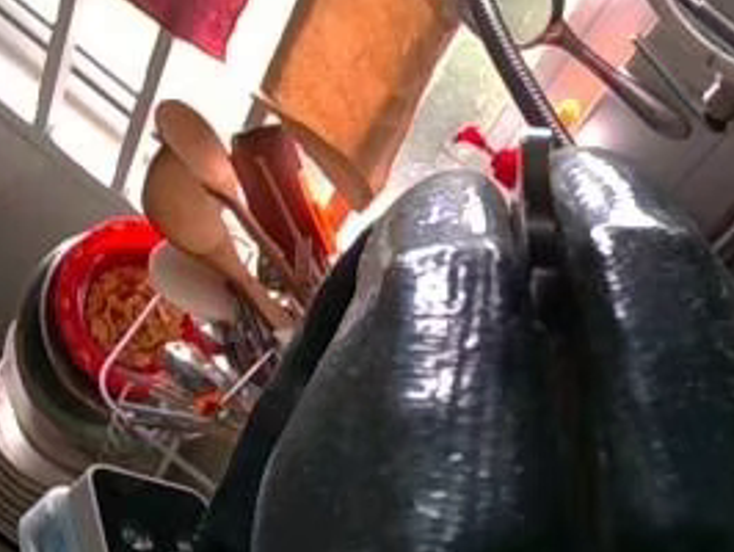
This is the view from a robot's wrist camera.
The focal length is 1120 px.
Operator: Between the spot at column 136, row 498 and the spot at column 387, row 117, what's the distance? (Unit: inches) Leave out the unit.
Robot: 23
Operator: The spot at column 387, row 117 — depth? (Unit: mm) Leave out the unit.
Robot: 845
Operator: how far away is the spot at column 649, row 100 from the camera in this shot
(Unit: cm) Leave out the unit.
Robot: 72
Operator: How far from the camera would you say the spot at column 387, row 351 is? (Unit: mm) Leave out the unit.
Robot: 66
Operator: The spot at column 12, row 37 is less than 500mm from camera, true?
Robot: no
